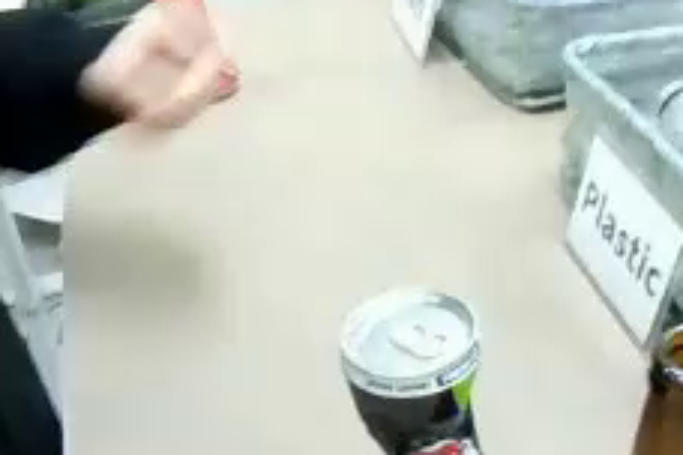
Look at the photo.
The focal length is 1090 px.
1. Give me the range from the camera to the can @ (408, 342). Measure in cm. Round it.
41 cm
2. Any idea how wide the can @ (408, 342) is, in cm? Round it.
5 cm
